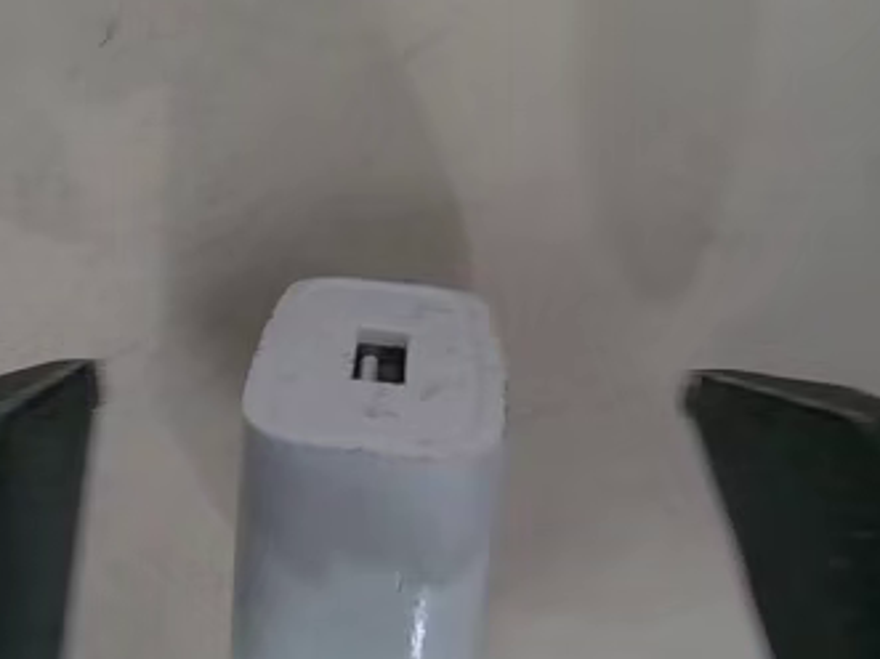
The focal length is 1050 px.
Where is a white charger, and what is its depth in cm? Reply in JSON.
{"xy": [376, 399], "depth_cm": 9.4}
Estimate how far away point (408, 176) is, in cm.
11.4
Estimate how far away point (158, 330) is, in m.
0.12
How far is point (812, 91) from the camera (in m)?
0.11
